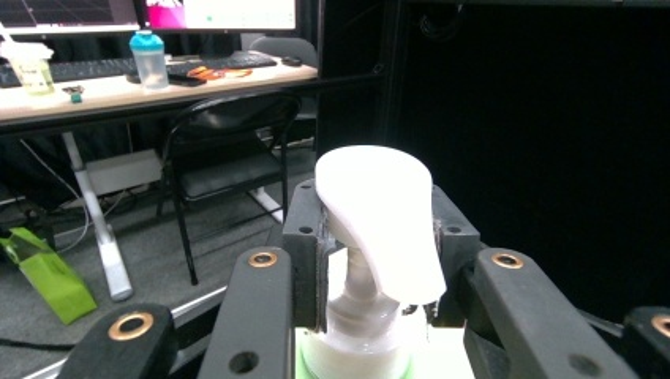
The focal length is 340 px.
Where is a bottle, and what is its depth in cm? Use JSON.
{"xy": [147, 46], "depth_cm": 96.6}
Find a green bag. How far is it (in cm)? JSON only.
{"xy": [57, 281], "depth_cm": 106.6}
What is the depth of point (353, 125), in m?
1.387
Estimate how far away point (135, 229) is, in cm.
160.6
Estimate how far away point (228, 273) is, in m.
1.375
